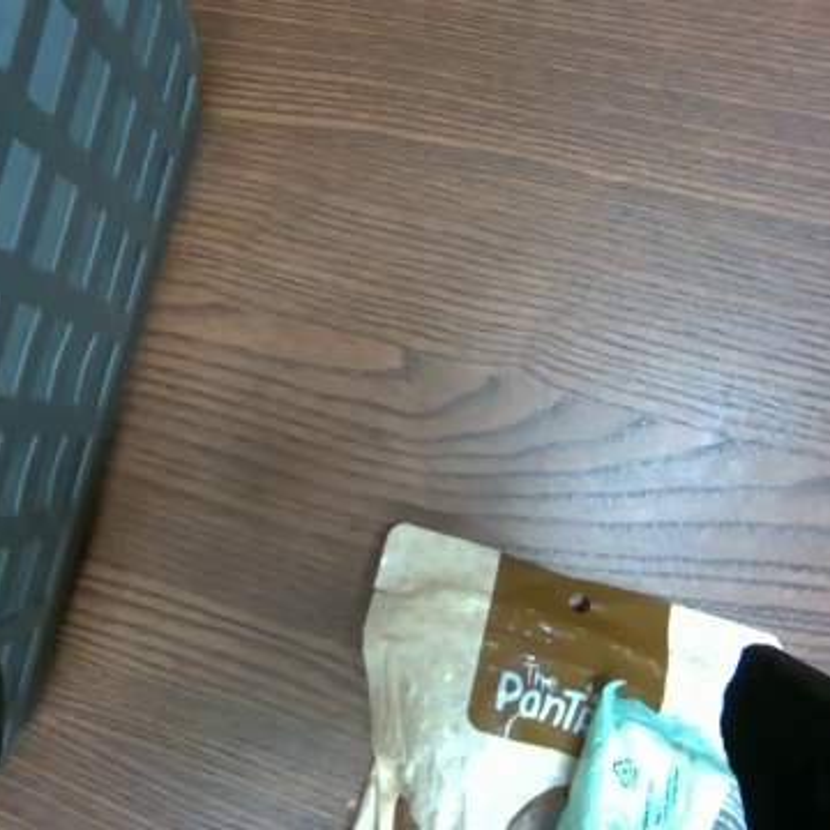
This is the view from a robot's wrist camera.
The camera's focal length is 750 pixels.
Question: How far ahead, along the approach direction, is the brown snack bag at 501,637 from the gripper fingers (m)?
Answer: Approx. 0.141 m.

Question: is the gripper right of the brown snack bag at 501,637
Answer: No.

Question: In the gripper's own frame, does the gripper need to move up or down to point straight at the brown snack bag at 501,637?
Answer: Down.

